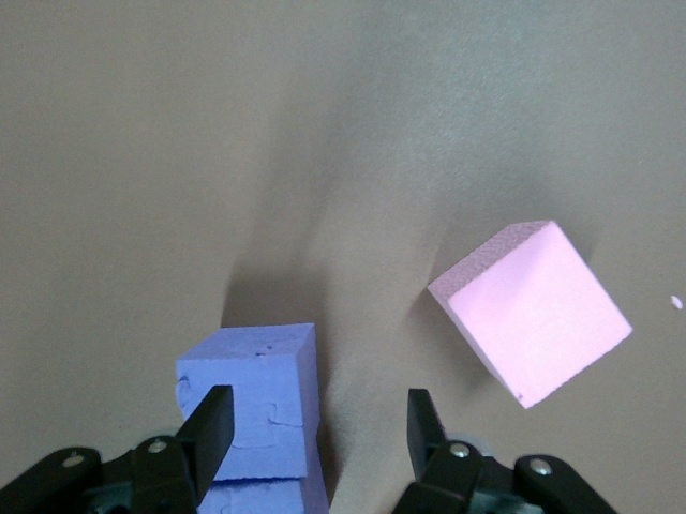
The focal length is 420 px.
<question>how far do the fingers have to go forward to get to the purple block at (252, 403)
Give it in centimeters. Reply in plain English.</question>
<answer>The purple block at (252, 403) lies ahead of the gripper tips, along the gripper axis, by 3 centimeters.</answer>
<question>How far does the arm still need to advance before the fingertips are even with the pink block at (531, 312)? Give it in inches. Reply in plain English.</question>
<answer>Along the gripper's pointing direction, the pink block at (531, 312) lies ahead of the fingertips by 1 inch.</answer>
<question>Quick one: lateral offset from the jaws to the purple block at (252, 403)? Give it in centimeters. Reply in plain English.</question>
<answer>Centering the tool tip on the purple block at (252, 403) calls for a sideways translation of 3 centimeters to the left.</answer>
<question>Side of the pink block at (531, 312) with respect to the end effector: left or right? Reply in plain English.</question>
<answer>To reach the pink block at (531, 312), the hand has to go right.</answer>
